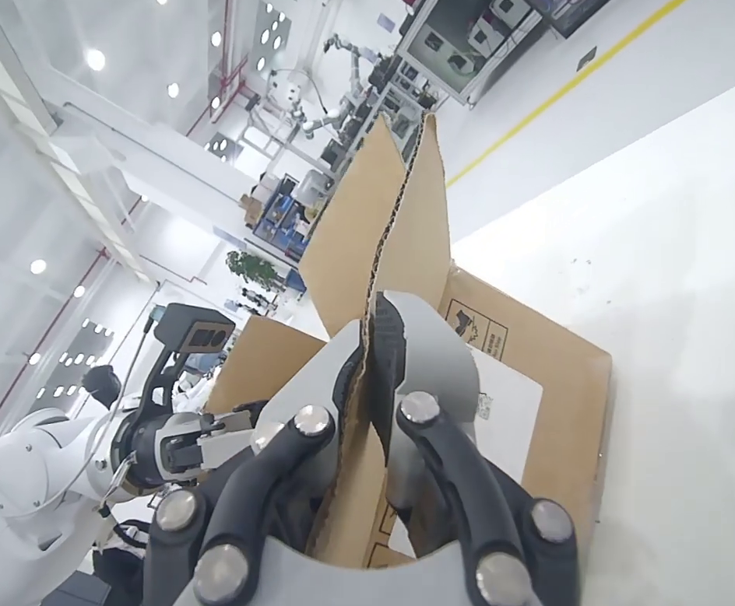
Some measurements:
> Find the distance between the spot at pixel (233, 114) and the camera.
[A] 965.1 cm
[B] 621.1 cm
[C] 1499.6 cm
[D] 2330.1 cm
B
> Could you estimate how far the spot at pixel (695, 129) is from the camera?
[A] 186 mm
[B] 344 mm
B
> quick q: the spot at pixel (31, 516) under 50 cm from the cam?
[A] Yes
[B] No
A
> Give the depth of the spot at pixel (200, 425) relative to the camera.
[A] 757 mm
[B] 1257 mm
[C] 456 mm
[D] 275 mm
D
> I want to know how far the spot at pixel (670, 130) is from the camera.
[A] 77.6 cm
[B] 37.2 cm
B
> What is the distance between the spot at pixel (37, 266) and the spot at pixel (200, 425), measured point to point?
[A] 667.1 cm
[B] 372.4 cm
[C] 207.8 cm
A
